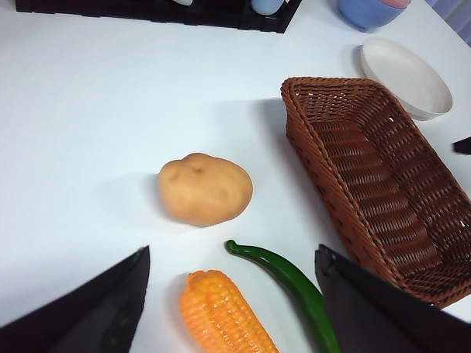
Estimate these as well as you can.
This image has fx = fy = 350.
[request] I need to center on the potato. Shift left or right?
[reply] left
[request] What is the remaining forward travel for the fingers to reach the potato?
[reply] approximately 16.6 centimetres
[request] In 3D, how far are the fingertips from the corn?
[reply] approximately 13.9 centimetres
[request] How far to the left or right of where the gripper is pointing is the brown wicker basket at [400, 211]?
[reply] right 20.4 centimetres
[request] How far must the jaws travel forward to reach the level of the brown wicker basket?
[reply] approximately 27.8 centimetres
